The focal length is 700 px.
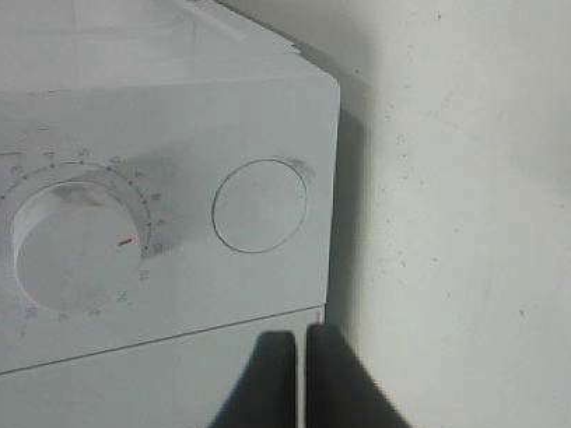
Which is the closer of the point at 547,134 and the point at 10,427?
the point at 547,134

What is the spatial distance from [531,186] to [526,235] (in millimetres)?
13

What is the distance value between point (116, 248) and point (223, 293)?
5.1 cm

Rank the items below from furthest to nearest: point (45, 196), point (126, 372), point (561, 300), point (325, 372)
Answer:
point (126, 372) → point (45, 196) → point (561, 300) → point (325, 372)

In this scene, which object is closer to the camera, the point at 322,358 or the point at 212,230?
the point at 322,358

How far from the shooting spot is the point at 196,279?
9.42 inches

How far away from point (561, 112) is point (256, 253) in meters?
0.116

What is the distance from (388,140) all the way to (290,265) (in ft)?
0.184

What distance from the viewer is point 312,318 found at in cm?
26.5

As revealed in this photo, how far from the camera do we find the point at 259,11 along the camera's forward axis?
33.0 cm

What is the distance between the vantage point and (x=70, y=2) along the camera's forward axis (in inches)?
12.17

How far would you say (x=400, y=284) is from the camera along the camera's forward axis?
9.50 inches

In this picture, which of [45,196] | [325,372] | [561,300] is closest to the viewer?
[325,372]

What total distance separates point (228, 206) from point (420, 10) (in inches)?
3.40

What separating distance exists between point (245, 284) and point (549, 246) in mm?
112

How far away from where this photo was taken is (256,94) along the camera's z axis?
221mm

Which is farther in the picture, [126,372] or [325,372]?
[126,372]

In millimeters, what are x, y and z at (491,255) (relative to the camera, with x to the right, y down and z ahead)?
(56, 11, 190)

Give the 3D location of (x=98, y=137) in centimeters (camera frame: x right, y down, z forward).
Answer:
(-5.5, -2.3, 20.7)

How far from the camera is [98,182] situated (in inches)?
8.37

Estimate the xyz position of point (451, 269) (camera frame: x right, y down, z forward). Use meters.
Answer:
(0.050, 0.017, 0.210)

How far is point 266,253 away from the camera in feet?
0.801

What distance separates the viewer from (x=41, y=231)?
0.197 metres
